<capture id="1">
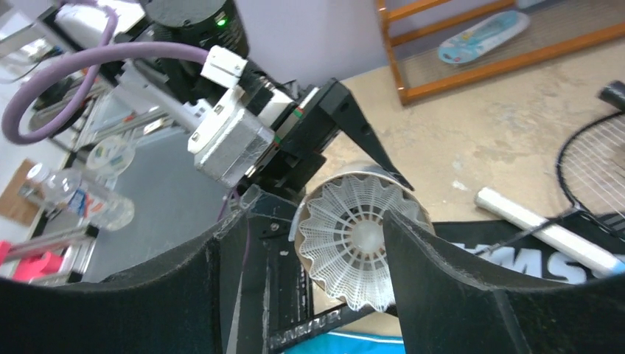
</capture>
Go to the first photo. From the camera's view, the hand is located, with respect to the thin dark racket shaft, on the left.
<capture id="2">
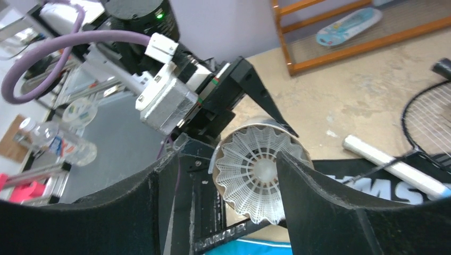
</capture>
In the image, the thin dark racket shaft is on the right.
